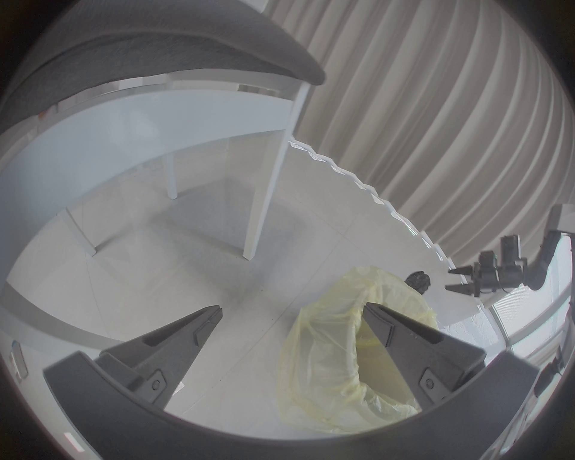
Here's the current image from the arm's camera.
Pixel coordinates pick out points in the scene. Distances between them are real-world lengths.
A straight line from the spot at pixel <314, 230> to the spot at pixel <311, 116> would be 1.09 metres long.
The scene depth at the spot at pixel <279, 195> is 0.75 metres.
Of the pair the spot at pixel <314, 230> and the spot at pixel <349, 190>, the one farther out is the spot at pixel <349, 190>.
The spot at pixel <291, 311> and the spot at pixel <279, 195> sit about 0.53 metres from each other.
